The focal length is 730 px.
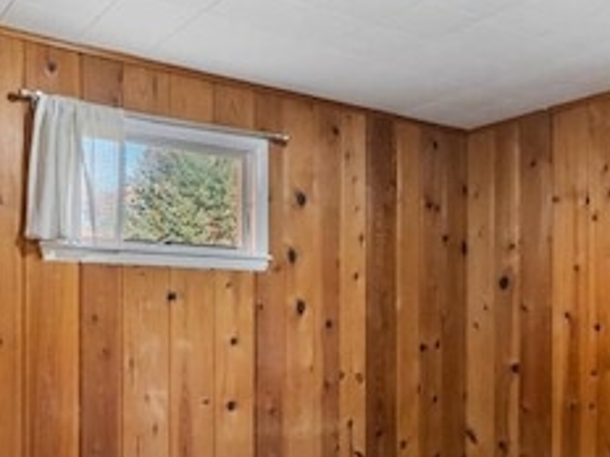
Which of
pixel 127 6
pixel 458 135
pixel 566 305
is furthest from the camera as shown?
pixel 458 135

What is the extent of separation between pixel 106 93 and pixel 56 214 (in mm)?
630

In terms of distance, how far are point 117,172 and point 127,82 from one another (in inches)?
17.0

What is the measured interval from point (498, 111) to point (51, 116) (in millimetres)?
2415

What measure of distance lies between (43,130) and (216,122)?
0.85m

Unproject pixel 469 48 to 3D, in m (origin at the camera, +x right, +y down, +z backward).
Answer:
(0.72, -0.76, -3.28)

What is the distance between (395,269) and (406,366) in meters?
0.58

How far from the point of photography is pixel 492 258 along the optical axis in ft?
14.4

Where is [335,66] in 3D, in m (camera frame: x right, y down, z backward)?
(0.15, -0.74, -3.56)

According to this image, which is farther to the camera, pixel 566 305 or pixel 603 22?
pixel 566 305

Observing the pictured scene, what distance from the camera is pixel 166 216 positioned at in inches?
137

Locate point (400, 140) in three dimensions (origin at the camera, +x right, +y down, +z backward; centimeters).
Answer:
(57, -50, -438)

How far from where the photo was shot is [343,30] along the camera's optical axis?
3.11 metres

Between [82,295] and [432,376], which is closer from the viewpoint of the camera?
[82,295]

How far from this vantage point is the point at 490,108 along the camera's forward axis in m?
4.20

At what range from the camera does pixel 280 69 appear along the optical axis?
359cm

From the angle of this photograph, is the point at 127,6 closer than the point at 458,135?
Yes

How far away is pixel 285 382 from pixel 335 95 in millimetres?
1537

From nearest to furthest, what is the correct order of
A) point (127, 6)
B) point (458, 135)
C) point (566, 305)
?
point (127, 6), point (566, 305), point (458, 135)

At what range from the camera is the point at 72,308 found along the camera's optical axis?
316cm

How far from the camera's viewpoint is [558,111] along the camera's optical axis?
13.5ft

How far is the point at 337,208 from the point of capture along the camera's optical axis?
404 centimetres

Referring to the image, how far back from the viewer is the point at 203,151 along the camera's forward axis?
3634mm
